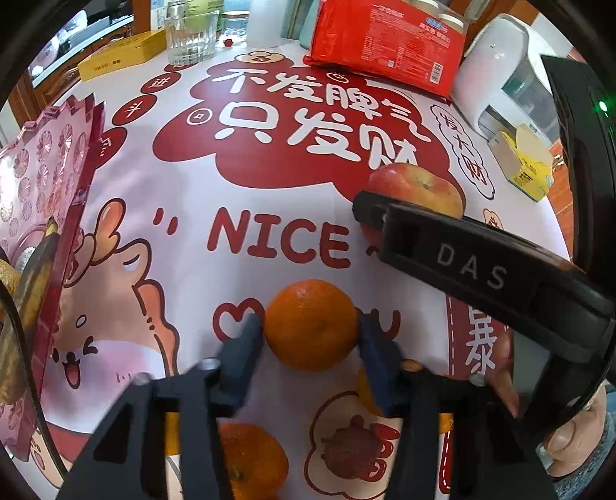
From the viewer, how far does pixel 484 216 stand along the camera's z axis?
0.22 meters

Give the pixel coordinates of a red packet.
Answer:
(385, 42)

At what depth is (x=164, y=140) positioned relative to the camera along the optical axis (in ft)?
0.53

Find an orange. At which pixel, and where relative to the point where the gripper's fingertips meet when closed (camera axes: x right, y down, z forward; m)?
(311, 325), offset (0.002, -0.007, -0.031)

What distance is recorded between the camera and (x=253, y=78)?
0.23 meters

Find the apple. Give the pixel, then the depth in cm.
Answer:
[416, 189], 11.9 cm

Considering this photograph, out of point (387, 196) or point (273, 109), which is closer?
point (387, 196)

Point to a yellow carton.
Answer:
(524, 165)

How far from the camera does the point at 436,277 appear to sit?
6.0 cm

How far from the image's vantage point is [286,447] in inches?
4.05

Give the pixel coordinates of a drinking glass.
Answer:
(191,39)

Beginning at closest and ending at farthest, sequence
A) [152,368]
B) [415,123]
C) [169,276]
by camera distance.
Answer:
1. [152,368]
2. [169,276]
3. [415,123]

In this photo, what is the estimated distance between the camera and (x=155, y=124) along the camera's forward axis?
16.8 cm

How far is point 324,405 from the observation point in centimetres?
11.7

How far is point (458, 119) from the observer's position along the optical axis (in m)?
0.32

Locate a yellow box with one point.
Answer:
(119,60)

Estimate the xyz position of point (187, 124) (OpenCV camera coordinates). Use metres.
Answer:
(-0.111, -0.127, 0.174)

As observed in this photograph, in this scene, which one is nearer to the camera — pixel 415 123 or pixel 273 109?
pixel 273 109

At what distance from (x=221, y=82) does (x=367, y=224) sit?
0.25m

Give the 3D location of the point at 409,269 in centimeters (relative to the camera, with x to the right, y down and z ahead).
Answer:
(3.1, 0.3, 6.7)

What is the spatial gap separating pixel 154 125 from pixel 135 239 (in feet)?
0.42

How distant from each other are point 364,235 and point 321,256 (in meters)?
0.04

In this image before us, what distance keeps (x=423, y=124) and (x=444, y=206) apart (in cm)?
23.4
